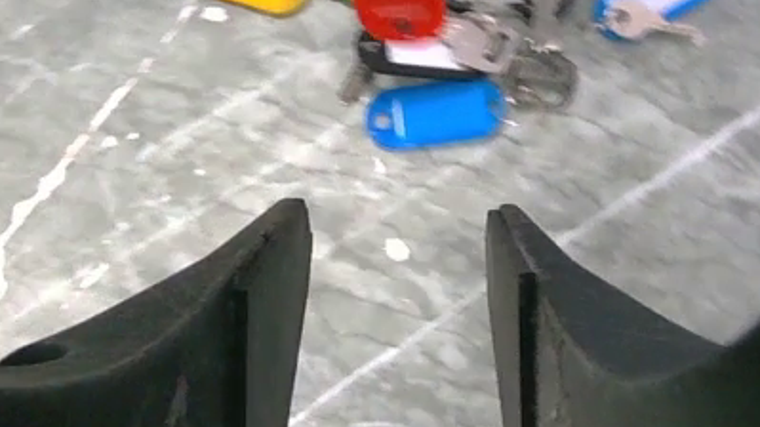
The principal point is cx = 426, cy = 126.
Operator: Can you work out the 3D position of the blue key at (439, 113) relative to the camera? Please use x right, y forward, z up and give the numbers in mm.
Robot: (5, 260, 4)
